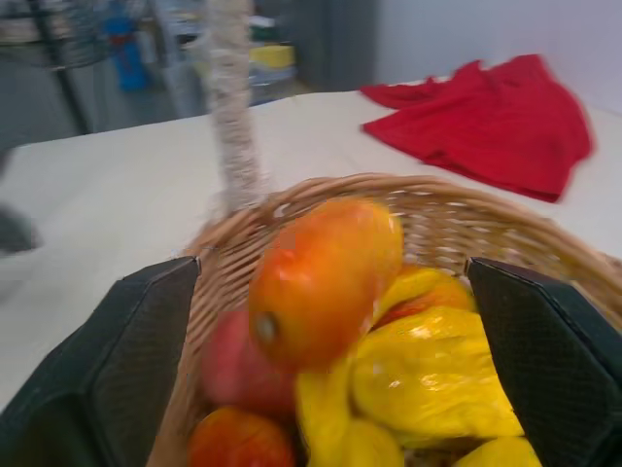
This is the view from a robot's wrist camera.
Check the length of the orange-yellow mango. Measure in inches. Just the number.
2.5

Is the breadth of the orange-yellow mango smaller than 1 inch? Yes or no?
No.

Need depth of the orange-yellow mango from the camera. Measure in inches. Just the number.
4.4

